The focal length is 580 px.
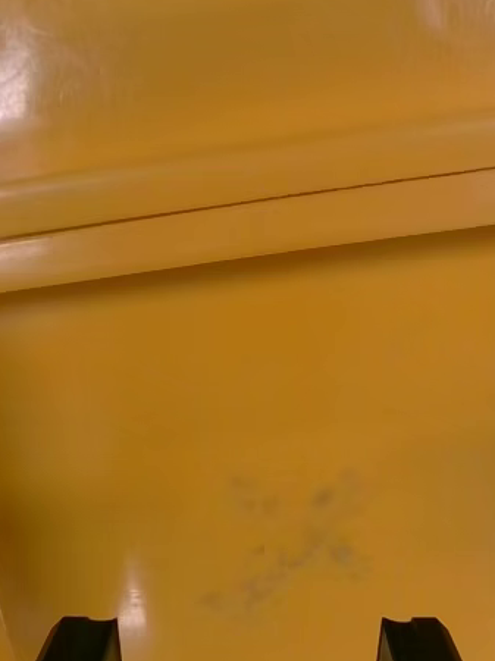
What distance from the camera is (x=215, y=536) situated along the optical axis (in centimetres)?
26.2

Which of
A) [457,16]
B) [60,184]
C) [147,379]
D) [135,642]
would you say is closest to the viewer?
[60,184]

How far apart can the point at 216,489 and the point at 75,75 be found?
0.18 metres

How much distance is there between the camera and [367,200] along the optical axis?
16.3 centimetres

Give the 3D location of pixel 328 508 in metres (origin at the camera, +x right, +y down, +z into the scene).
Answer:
(0.036, 0.080, 0.256)

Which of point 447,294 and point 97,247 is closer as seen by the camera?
point 97,247

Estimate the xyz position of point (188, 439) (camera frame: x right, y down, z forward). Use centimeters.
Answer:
(-2.6, 4.8, 25.2)

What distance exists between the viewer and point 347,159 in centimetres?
16.1

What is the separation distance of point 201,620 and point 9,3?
10.75 inches

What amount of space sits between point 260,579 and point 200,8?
0.24 m

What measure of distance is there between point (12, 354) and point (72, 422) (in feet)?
0.13

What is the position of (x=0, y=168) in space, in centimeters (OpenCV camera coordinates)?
(-9.7, -6.4, 23.0)

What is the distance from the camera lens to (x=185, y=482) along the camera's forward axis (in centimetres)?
25.7

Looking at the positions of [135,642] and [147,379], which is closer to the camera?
[147,379]

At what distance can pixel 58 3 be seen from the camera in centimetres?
21.6

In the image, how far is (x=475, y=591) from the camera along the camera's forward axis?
0.861 feet

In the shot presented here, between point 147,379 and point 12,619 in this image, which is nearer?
point 147,379

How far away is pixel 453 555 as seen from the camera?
0.850 feet

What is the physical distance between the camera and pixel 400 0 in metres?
0.21

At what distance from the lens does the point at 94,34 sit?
21.7 cm

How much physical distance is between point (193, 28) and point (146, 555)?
8.77 inches

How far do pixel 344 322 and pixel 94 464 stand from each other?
0.415 ft

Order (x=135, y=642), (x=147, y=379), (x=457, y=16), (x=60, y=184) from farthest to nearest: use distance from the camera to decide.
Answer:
(x=135, y=642) → (x=147, y=379) → (x=457, y=16) → (x=60, y=184)
